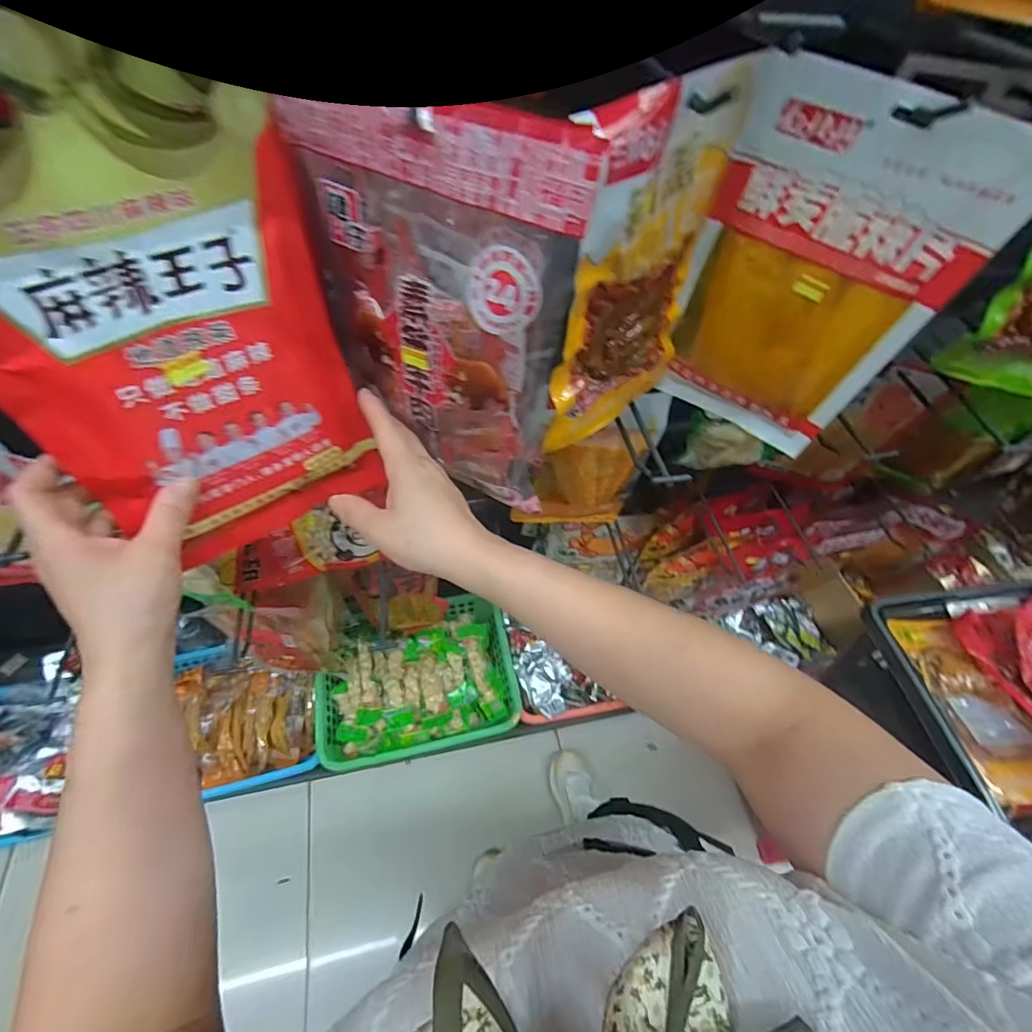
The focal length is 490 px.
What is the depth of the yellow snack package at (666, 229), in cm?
35.5
